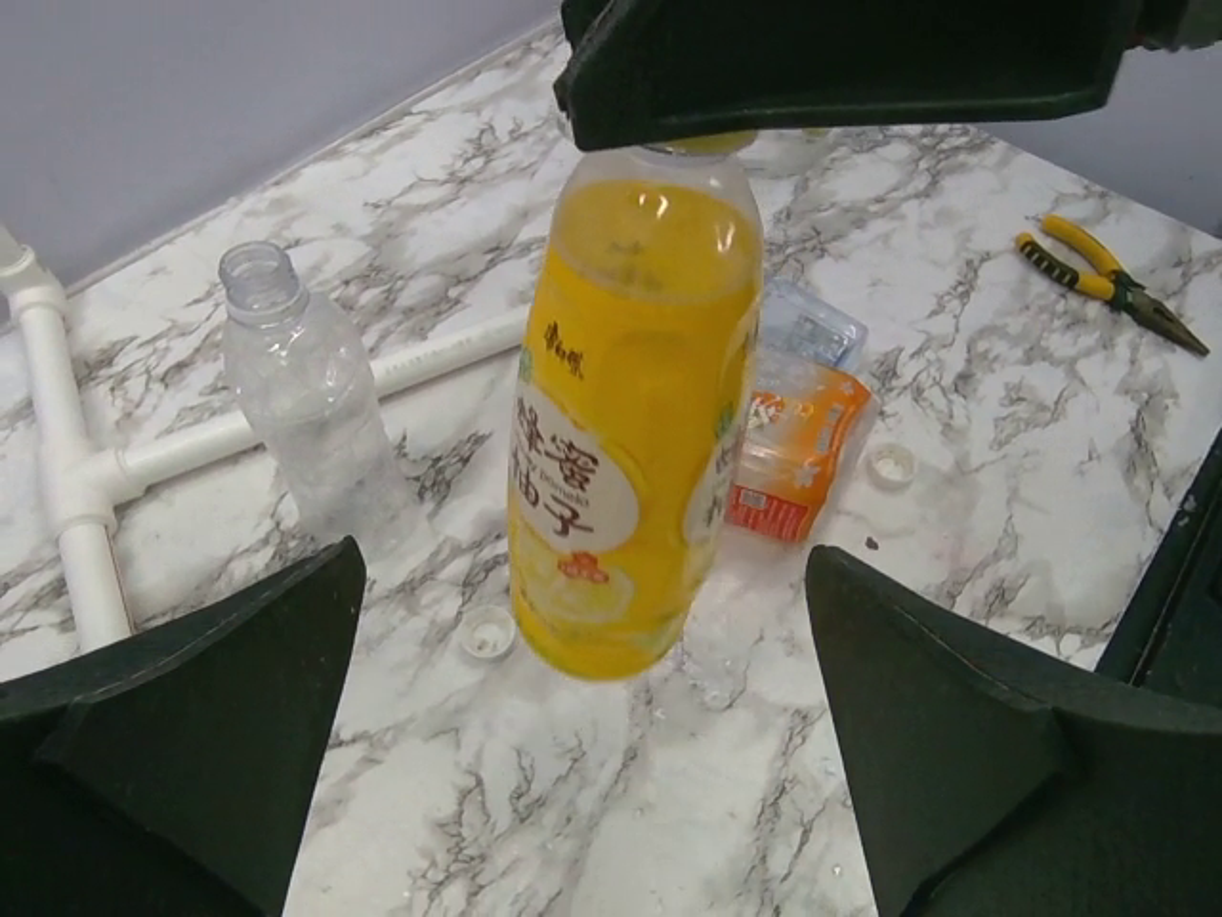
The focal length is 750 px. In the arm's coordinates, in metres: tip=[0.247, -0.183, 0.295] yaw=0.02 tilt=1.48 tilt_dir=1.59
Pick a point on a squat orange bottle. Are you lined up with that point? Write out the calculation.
Squat orange bottle: at (799, 449)
Going straight down, the gripper lands at: (594, 818)
Offset right in the picture ≈ 0.113 m
Offset up in the picture ≈ 0.176 m
Picture right, in the arm's axes = (cos(yaw), sin(yaw)) = (cos(0.02), sin(0.02)) = (1.000, 0.020)
Picture up, in the arm's axes = (-sin(yaw), cos(yaw)) = (-0.020, 1.000)
Move = offset right × picture right + offset up × picture up = 0.113 × (1.000, 0.020) + 0.176 × (-0.020, 1.000) = (0.109, 0.178) m
New position = tip + move = (0.247, -0.183) + (0.109, 0.178) = (0.356, -0.005) m
Length of the move = √(0.109² + 0.178²) = 0.209 m
Lined up (within 0.02 m)? 0.209 ≥ 0.02, so no
